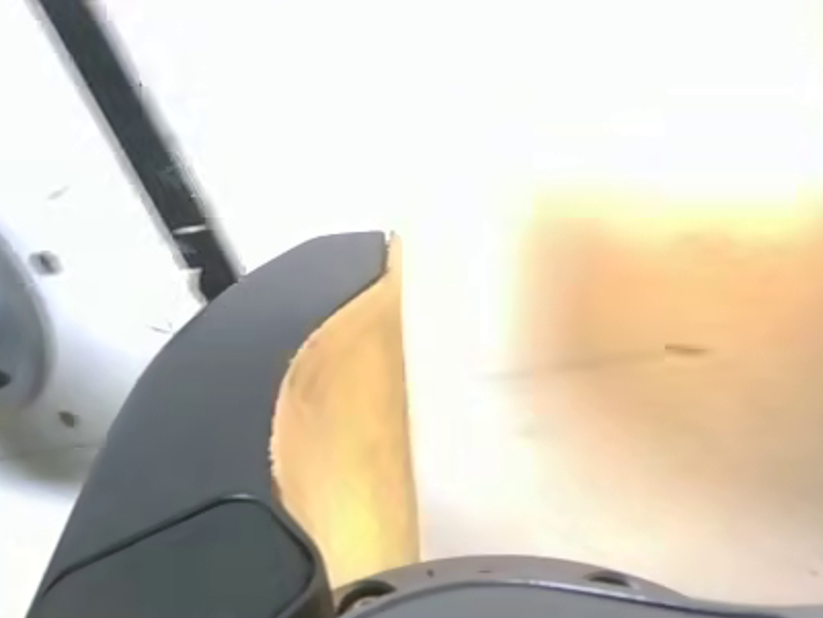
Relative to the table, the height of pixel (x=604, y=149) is 0.0 cm.
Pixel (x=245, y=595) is 15.3 cm above the table.
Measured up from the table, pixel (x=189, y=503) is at 14.5 cm.
